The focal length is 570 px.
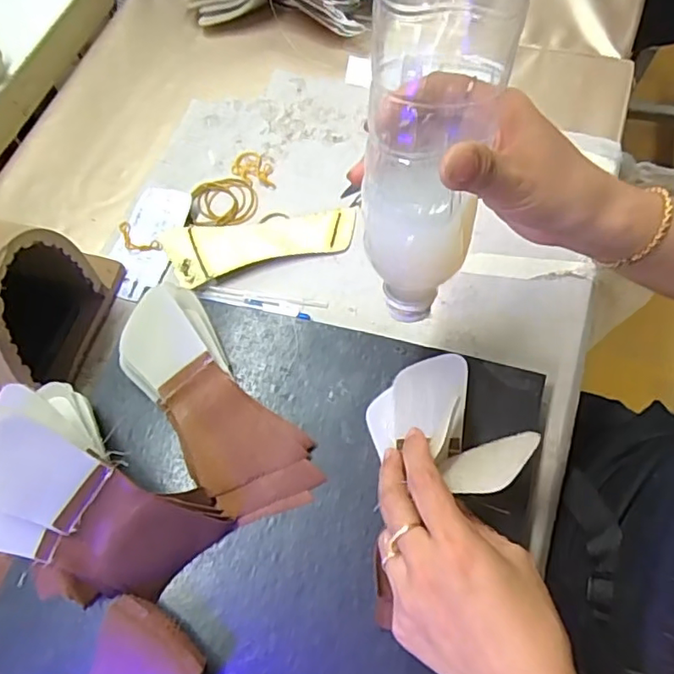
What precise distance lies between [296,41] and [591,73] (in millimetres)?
284

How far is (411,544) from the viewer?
30.4 centimetres

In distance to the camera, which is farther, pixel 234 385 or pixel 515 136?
pixel 234 385

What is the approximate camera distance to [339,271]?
46.4 centimetres

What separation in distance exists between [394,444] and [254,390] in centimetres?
10.6

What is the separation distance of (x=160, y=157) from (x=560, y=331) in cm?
37.8

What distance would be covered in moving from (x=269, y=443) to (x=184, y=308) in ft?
0.361

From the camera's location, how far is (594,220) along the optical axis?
0.298 meters

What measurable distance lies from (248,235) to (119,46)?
28.0 cm

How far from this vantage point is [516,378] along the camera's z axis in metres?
0.396

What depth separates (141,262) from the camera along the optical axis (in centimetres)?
47.2

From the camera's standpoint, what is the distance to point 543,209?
291 millimetres

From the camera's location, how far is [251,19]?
22.87 inches

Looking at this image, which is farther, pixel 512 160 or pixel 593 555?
pixel 593 555

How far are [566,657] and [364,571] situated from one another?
12.5cm

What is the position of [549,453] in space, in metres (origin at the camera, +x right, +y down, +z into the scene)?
(0.147, 0.080, 0.395)

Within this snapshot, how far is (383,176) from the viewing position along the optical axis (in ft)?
0.887

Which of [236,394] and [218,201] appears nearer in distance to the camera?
[236,394]

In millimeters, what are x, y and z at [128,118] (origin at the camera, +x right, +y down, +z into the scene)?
(-197, -206, 541)

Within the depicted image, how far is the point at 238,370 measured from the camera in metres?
0.410

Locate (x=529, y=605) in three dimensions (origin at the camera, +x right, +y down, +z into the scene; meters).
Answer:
(0.092, 0.129, 0.274)

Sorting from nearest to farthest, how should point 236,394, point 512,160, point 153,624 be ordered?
point 512,160, point 153,624, point 236,394

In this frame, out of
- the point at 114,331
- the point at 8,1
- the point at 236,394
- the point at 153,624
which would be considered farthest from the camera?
the point at 8,1
